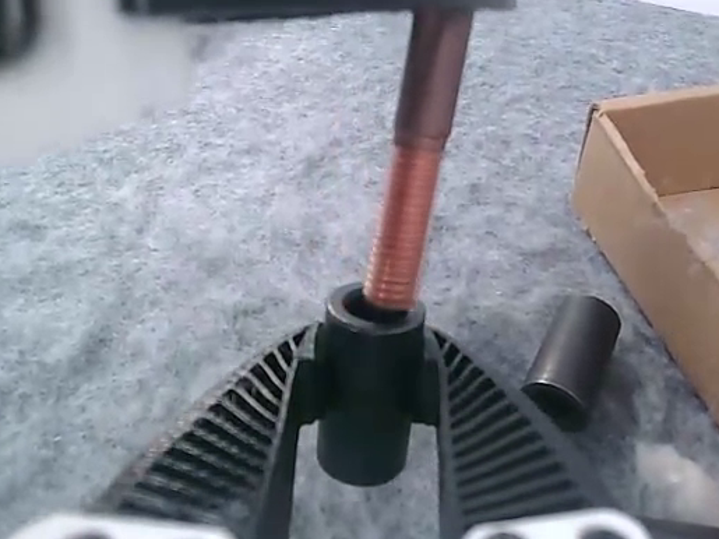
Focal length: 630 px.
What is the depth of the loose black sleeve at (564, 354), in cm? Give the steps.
Physical size ~ 1.8 cm
Edges: (542, 344), (605, 373)
Size in pixels = sqrt((605 - 542)**2 + (373 - 344)**2) = 69 px
Distance = focal length * physical size / size in pixels = 630 * 1.8 / 69 = 16.4 cm
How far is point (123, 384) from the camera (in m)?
0.175
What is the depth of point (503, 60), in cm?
35.0
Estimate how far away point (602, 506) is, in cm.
7.6
